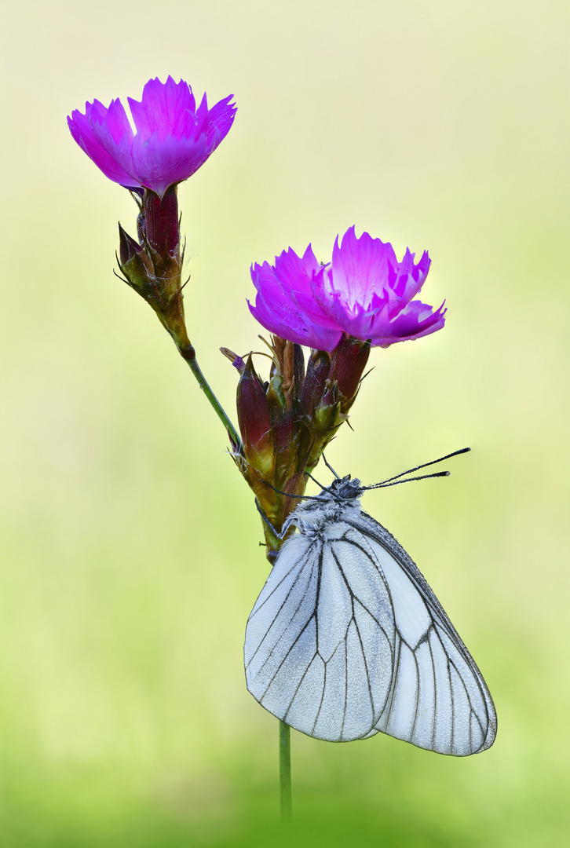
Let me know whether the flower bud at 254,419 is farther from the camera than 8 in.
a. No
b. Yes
a
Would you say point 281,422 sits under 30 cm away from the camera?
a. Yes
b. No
a
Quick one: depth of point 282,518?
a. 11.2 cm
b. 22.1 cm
a
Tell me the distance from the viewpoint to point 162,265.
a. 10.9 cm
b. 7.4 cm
a
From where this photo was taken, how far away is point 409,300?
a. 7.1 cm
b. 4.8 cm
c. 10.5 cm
c
